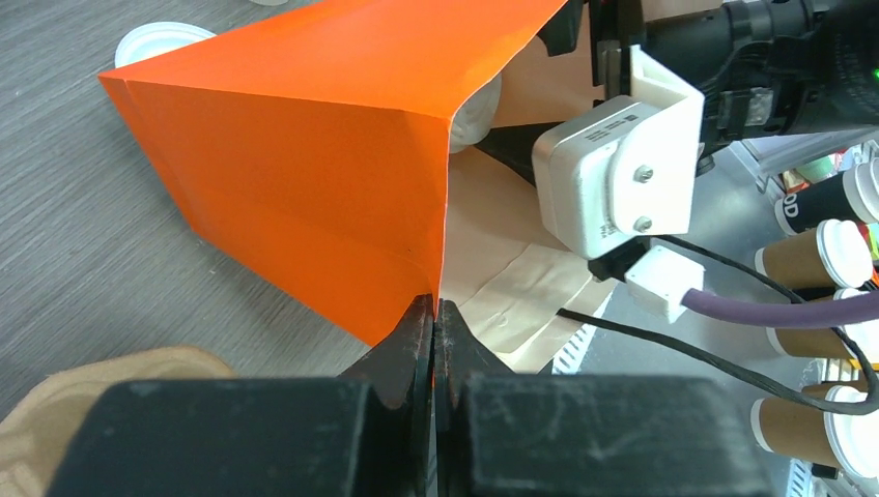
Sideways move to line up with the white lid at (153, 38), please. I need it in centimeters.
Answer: left by 21.0
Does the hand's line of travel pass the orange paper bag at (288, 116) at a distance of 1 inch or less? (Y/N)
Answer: N.
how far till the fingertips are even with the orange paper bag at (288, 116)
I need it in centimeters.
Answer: 4.1
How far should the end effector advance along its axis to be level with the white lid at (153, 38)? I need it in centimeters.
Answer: 25.1
